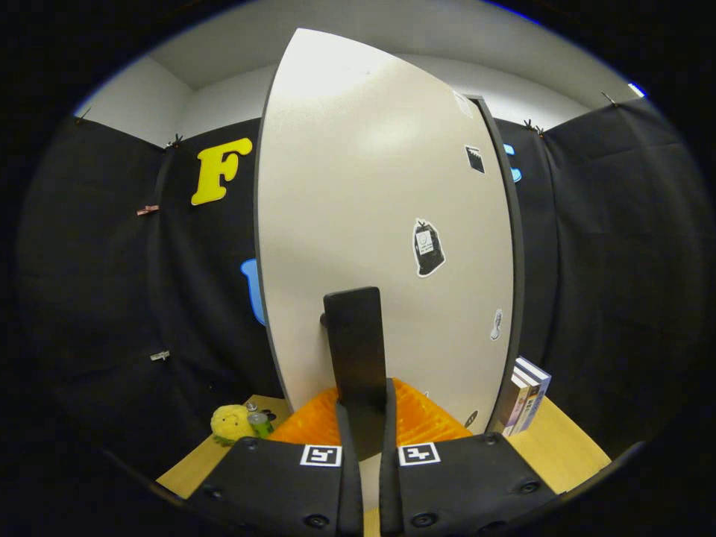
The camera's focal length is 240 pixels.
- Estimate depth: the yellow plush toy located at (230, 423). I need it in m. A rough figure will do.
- 0.47 m.
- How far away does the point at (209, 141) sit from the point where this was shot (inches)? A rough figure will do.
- 32 in.
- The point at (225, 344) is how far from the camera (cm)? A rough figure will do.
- 77 cm.
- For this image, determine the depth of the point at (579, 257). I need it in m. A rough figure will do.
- 0.64 m.
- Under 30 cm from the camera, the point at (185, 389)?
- No.
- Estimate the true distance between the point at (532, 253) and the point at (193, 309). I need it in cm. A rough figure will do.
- 129 cm.
